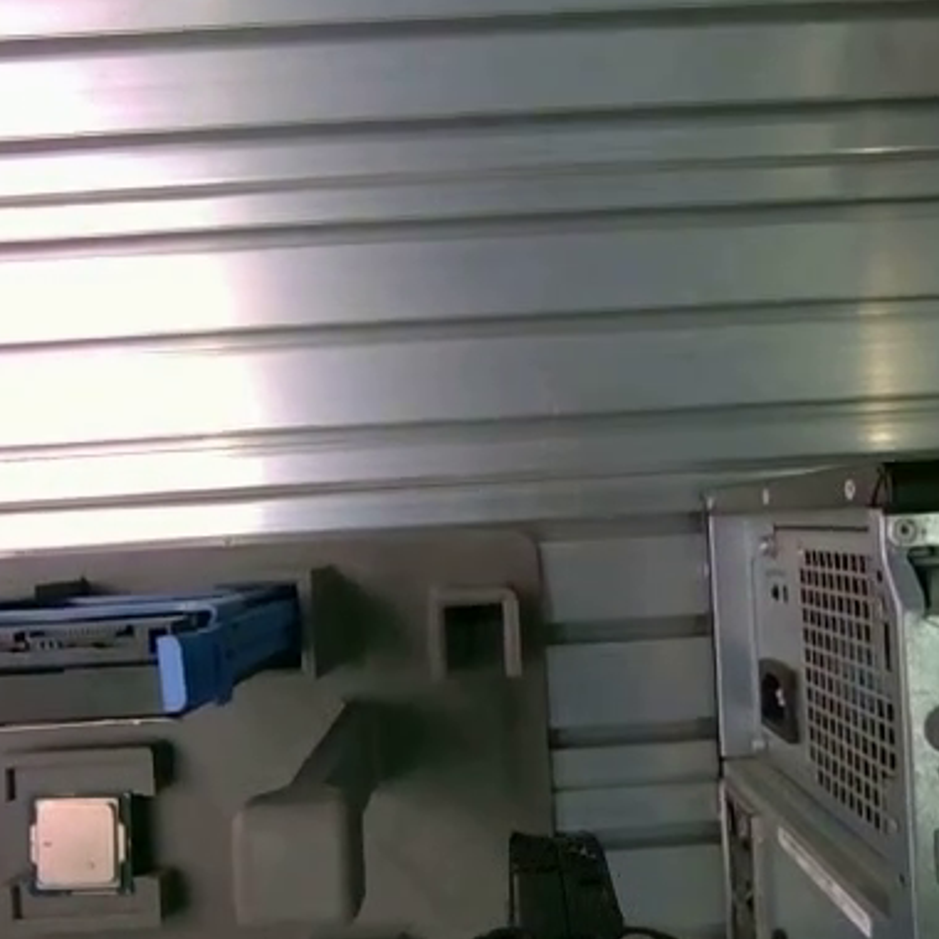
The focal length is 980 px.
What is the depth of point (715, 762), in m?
0.372
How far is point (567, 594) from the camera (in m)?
0.373
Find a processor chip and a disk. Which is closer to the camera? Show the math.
Processor chip: at (82, 838), depth ~ 34.7 cm
Disk: at (58, 643), depth ~ 21.8 cm
Comparison: 21.8 < 34.7
Closer: disk
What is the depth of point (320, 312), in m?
0.376
